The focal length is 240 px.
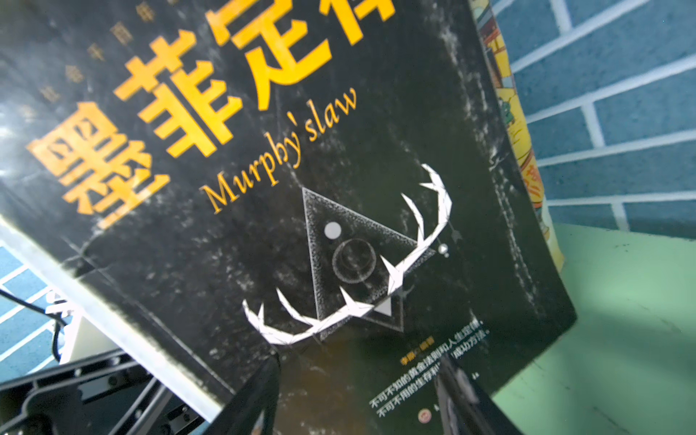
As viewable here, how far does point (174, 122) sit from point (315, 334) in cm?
8.8

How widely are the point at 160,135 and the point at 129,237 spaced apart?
35 millimetres

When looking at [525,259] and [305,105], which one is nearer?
[305,105]

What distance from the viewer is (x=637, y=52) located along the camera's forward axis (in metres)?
0.148

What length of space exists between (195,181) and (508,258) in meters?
0.132

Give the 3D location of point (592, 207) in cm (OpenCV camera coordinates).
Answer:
(21.5, -1.6, 22.0)

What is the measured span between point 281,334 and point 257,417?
0.028 m

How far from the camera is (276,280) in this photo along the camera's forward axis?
9.6 centimetres

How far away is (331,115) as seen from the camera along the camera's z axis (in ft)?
0.296

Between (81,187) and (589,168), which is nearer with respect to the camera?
(81,187)

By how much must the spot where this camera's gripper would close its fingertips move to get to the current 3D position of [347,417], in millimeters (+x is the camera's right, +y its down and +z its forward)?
(-2, 27, 12)

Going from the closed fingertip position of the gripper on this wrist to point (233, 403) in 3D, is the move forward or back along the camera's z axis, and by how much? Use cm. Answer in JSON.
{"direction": "back", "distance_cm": 2.4}

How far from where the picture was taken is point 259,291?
9.5 centimetres

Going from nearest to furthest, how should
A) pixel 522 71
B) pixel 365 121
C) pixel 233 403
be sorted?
1. pixel 233 403
2. pixel 365 121
3. pixel 522 71

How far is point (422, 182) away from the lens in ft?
0.330

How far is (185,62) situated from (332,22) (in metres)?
0.050

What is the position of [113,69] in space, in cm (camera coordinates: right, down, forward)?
(-7.5, -4.6, 7.7)

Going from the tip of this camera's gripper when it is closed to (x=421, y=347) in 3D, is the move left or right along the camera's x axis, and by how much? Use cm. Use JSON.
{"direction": "right", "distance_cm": 3.1}

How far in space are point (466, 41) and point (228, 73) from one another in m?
0.088

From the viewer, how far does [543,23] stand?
17.0 cm

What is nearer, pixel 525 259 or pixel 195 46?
pixel 195 46

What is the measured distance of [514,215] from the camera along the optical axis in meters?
0.109

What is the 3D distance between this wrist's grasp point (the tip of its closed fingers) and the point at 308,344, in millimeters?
19

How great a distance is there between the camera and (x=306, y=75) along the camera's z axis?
0.283 feet

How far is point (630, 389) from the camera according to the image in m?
0.093

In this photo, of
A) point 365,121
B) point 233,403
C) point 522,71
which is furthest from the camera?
point 522,71

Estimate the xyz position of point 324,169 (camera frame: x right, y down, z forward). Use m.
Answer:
(-0.011, -0.020, 0.093)
